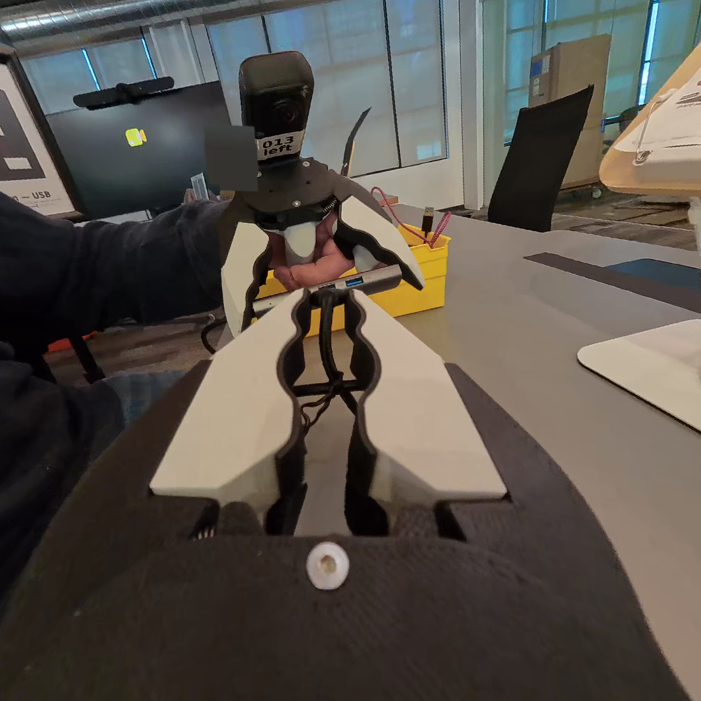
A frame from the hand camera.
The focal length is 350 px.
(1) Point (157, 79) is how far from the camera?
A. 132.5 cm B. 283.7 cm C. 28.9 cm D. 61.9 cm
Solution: B. 283.7 cm
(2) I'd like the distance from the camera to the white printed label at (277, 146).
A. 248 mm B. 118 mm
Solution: A. 248 mm
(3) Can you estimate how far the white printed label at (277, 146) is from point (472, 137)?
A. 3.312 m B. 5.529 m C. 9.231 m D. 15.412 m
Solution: B. 5.529 m
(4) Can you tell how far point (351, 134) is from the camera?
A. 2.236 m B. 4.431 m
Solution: A. 2.236 m
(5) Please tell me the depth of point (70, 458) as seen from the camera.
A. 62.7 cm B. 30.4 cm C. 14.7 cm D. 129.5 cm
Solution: B. 30.4 cm
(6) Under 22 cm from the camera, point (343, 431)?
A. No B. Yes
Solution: A. No
